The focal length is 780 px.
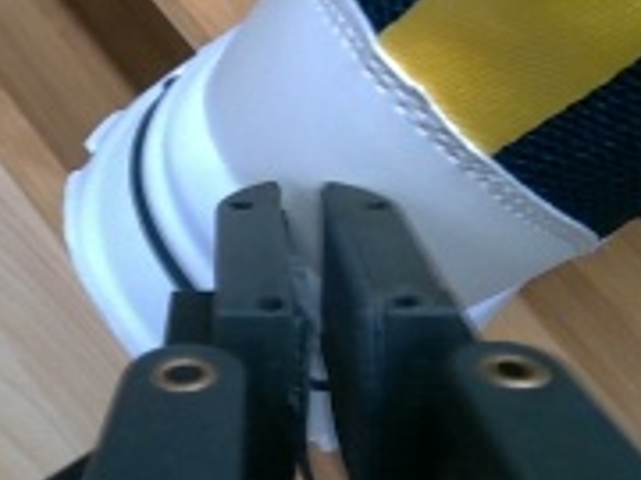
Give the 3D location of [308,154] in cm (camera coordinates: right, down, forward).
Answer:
(-0.2, -1.4, 12.4)

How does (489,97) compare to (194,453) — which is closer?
(194,453)

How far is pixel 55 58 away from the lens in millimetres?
373

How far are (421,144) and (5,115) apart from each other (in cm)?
27.8

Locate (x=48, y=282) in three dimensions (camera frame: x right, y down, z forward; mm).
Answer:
(-122, 19, 337)

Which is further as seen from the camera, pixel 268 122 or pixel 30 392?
pixel 30 392

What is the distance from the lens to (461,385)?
0.07 meters

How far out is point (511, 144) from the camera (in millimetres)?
126

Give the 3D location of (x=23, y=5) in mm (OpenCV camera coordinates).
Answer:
(-152, -120, 375)

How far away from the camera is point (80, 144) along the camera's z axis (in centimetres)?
36.2

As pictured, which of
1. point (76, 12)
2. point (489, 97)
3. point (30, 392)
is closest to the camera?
point (489, 97)

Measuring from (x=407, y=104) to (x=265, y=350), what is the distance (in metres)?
0.06

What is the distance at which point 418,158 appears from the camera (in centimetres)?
12.5

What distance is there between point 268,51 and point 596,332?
120mm

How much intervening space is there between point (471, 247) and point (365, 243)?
0.158 feet

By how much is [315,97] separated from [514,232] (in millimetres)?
40

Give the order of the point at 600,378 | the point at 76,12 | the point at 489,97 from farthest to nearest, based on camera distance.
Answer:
the point at 76,12, the point at 600,378, the point at 489,97

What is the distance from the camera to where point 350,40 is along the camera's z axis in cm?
12.3

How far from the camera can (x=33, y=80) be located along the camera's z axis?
36.4cm

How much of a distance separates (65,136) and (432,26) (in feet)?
0.92

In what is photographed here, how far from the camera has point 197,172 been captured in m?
0.15

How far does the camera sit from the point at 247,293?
3.24 inches
